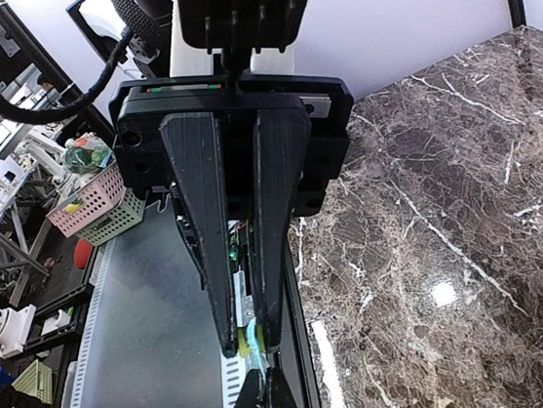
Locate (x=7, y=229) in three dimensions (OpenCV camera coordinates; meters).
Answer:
(-2.866, 0.262, 2.833)

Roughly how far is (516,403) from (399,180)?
1.128ft

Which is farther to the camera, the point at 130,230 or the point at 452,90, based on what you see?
the point at 130,230

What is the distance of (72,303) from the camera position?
27.15 inches

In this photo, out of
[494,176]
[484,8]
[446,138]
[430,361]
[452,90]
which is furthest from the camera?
[484,8]

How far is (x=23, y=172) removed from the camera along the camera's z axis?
9.817 feet

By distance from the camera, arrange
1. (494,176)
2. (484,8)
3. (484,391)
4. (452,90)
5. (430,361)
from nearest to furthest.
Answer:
1. (484,391)
2. (430,361)
3. (494,176)
4. (452,90)
5. (484,8)

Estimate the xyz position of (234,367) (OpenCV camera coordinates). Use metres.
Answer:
(-0.048, 0.214, 0.400)

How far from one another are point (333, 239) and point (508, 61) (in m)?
0.518

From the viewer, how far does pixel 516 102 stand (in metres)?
0.444

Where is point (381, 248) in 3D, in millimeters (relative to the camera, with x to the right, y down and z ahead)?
(144, 57, 417)

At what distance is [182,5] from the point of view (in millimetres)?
81

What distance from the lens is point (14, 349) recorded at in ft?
2.116

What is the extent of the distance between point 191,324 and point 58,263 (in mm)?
3102

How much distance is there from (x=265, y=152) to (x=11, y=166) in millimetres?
4117

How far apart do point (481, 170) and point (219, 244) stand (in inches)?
17.42

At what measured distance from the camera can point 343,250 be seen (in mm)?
445

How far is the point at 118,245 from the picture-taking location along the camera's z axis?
2.560 feet

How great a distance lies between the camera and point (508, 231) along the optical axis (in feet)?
1.089

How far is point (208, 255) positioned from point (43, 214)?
166.93 inches

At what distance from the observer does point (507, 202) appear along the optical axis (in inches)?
13.97
